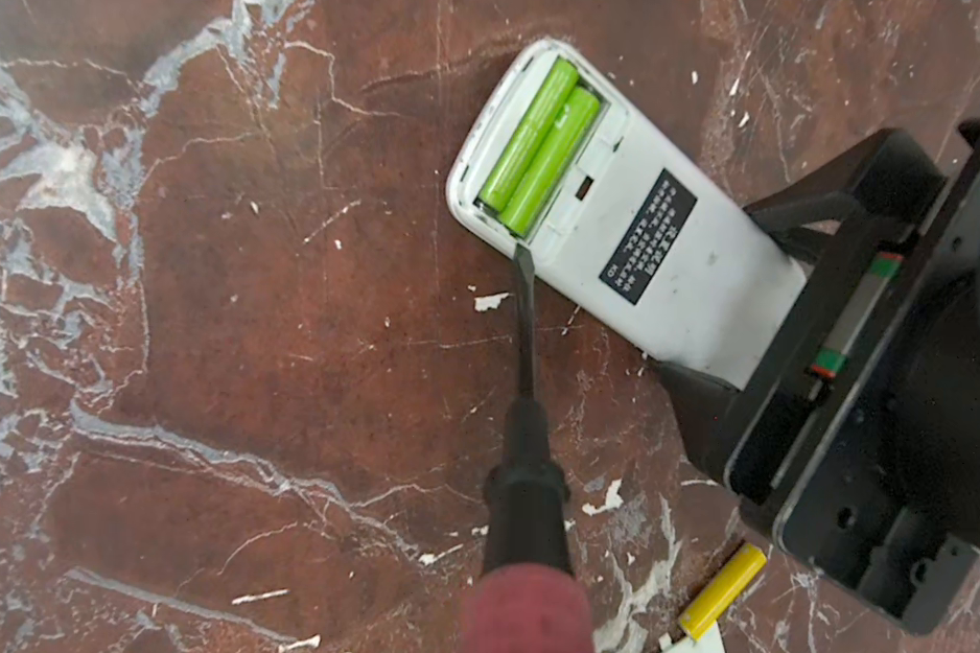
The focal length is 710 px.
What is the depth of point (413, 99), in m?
0.196
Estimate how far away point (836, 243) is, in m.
0.171
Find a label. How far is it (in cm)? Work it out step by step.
Position in the image: (671, 201)
Edges: (616, 292), (681, 184)
Apparent size = sqrt((681 - 616)**2 + (292 - 184)**2) = 126 px
True size ~ 3.7 cm
Distance from the camera = focal length * true size / apparent size = 710 * 3.7 / 126 = 20.8 cm
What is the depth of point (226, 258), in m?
0.185
